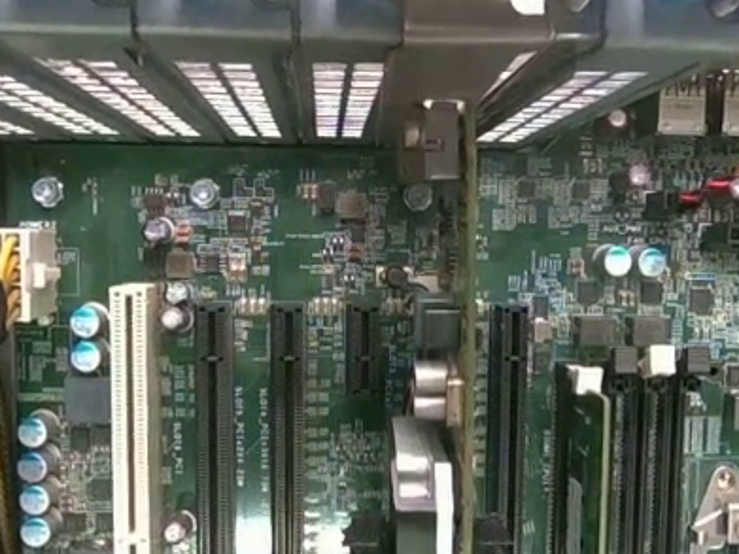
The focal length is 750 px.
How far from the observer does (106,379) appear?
0.654ft

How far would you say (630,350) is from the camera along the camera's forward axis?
0.197 m

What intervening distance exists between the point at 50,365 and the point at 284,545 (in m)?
0.082

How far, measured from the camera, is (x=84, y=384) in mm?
201

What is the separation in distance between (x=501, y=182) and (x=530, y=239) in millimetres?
18

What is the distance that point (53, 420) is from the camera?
0.204m

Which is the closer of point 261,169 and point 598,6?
point 598,6

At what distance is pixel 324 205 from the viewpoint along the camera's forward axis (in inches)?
8.17

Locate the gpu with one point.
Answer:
(426, 483)

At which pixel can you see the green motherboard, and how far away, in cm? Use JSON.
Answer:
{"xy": [293, 235], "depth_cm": 20.8}

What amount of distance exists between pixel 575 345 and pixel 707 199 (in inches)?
2.21

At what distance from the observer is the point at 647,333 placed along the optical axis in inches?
8.28

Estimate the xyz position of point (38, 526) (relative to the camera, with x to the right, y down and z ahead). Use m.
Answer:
(-0.089, 0.067, 0.199)

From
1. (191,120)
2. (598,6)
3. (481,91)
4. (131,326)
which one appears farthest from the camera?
(131,326)

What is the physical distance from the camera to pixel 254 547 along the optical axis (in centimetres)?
20.9

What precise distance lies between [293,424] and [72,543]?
0.070 m

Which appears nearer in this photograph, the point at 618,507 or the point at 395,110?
the point at 395,110

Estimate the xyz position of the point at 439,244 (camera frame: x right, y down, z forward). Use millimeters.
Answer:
(20, -9, 210)

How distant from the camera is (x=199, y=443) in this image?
20.7 cm
